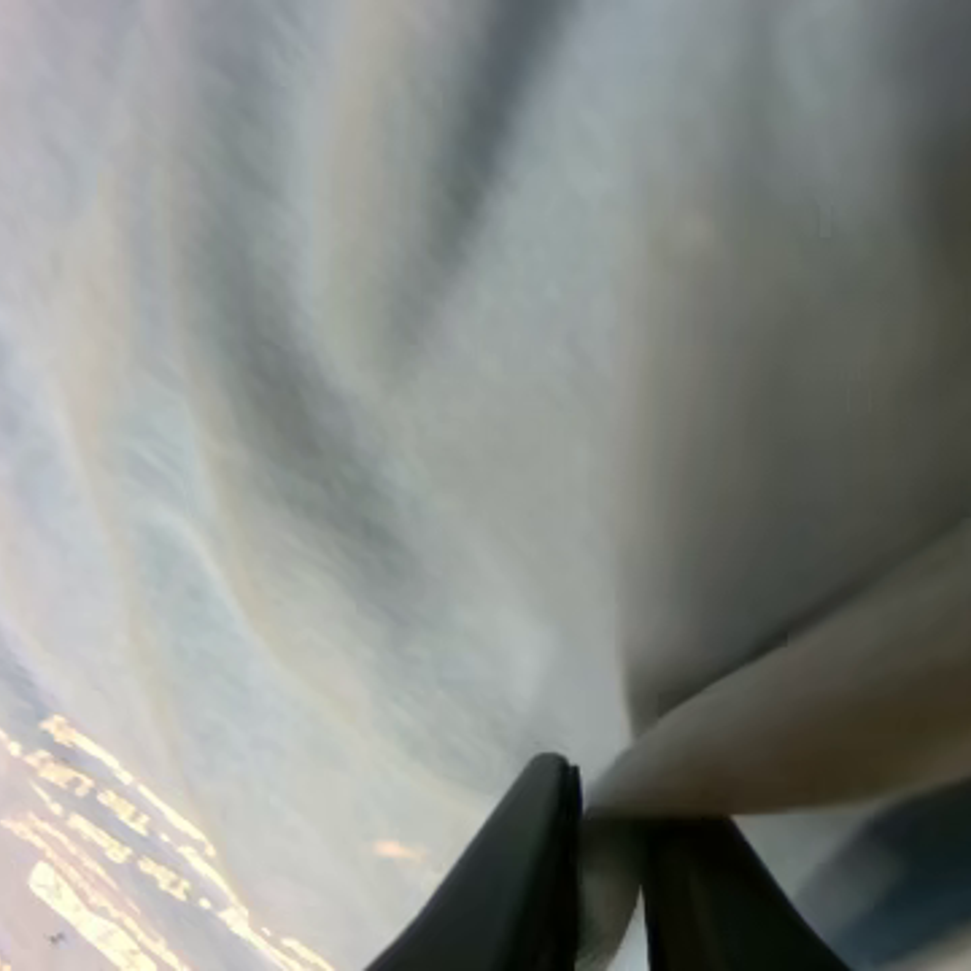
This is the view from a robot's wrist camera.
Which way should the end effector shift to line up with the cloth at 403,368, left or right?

left

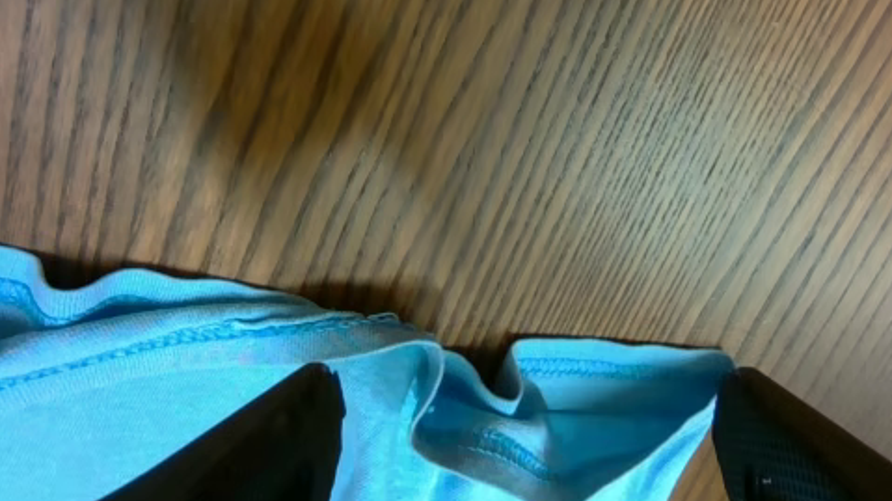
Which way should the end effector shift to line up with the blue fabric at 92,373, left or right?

left

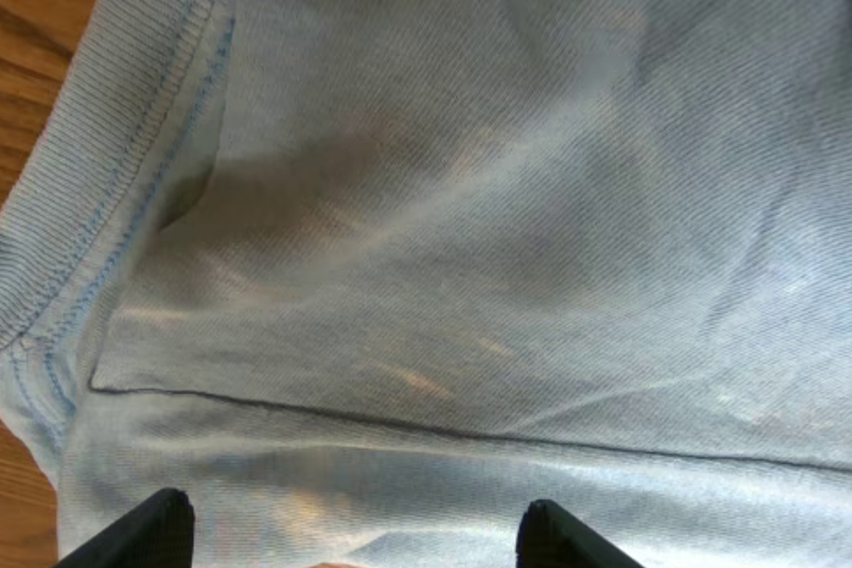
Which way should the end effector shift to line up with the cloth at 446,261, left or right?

right

